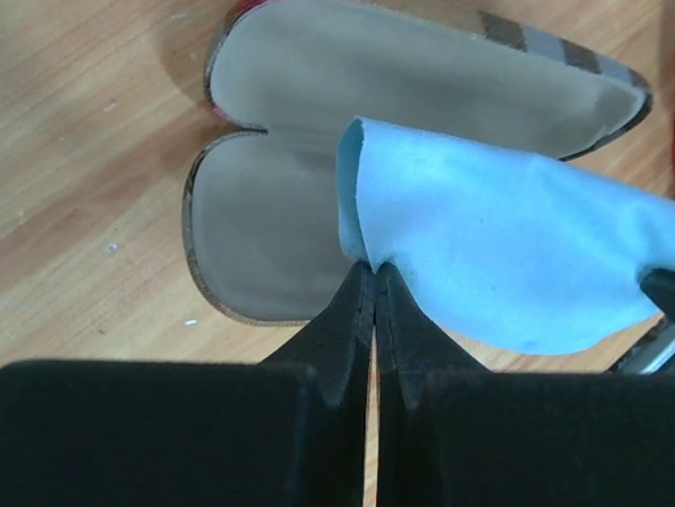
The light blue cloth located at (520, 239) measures 6 cm across.
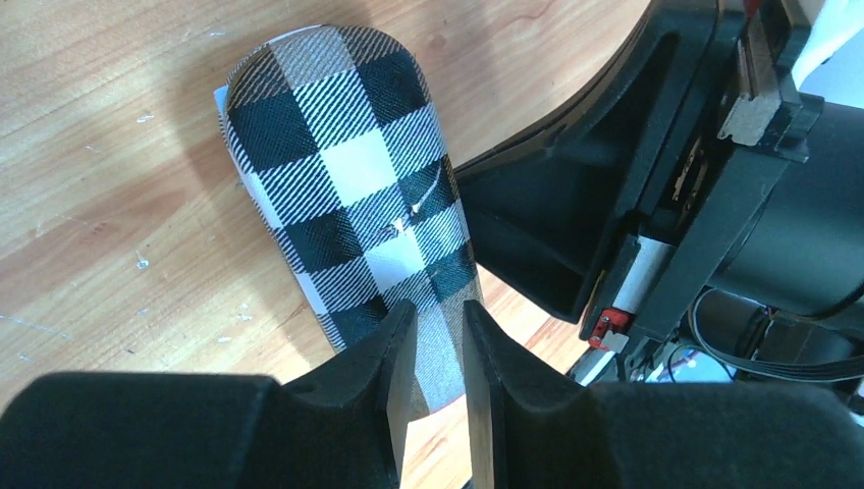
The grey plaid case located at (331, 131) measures 6 cm across.
